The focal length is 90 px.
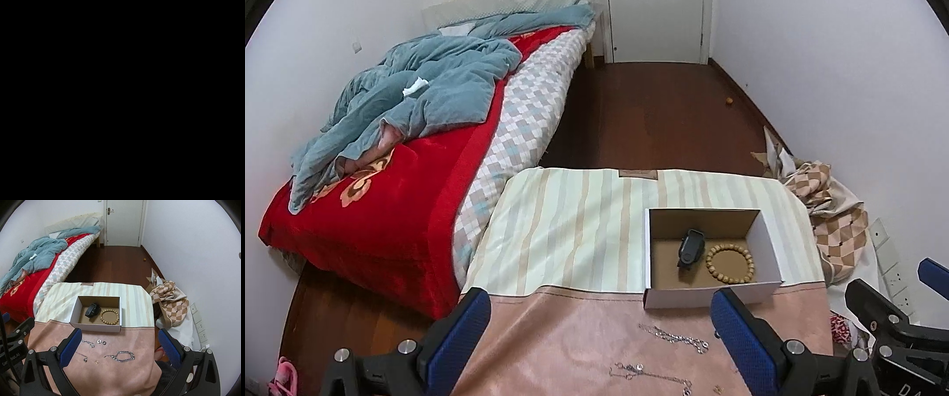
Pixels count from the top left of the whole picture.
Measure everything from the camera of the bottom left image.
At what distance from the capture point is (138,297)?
0.44m

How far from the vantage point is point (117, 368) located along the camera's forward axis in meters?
0.26

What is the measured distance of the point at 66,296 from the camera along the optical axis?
1.380 ft

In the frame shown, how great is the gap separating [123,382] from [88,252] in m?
2.16

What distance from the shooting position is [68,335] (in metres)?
0.31

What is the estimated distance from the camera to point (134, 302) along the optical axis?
42.6 centimetres

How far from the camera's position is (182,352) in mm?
58

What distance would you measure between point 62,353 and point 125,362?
0.903 feet

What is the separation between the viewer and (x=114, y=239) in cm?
187.8

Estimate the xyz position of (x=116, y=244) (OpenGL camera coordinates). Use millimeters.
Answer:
(-82, 1463, -2000)

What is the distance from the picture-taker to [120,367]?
0.854ft

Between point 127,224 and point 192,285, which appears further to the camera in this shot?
point 127,224

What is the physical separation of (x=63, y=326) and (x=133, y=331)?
29.1 cm

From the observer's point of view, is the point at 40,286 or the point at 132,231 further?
the point at 132,231

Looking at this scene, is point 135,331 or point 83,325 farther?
point 135,331

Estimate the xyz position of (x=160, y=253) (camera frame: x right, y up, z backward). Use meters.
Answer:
(0.622, 0.750, -1.175)

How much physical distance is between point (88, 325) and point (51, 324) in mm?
200
